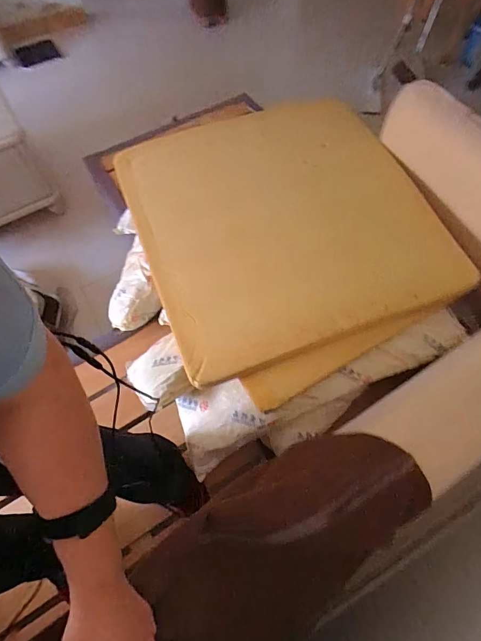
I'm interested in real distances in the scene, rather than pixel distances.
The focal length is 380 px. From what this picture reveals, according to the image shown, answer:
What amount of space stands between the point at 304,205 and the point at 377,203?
238mm

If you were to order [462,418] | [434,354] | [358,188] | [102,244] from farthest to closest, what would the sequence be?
1. [102,244]
2. [358,188]
3. [434,354]
4. [462,418]

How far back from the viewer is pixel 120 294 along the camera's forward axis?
1.272 metres

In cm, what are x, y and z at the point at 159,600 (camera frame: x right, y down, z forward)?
(-10.1, 35.2, 48.1)

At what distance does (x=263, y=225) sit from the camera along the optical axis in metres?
1.333

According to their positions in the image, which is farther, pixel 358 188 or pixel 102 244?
pixel 102 244

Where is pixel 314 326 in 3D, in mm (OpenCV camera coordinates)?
(202, 17, 1039)

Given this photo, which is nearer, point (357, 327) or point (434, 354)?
point (357, 327)

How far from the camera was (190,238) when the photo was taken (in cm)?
134.5

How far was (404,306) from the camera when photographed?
3.539 ft

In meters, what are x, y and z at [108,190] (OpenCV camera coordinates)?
(-0.596, -0.590, 1.777)

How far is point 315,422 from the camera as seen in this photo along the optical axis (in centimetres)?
109.3

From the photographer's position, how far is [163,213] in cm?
134.9

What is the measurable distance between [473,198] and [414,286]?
1.834 ft

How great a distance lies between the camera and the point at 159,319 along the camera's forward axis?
1249 millimetres

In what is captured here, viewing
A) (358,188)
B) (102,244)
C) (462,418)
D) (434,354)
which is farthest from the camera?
(102,244)

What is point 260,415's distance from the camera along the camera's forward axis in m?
1.042

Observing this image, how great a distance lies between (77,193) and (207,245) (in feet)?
2.913

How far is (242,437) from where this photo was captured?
3.476 ft

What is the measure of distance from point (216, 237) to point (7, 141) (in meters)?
1.013

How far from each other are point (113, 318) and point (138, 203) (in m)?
0.403

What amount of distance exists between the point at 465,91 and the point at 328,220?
59.46 inches

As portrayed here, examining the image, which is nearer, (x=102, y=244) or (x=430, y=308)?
(x=430, y=308)
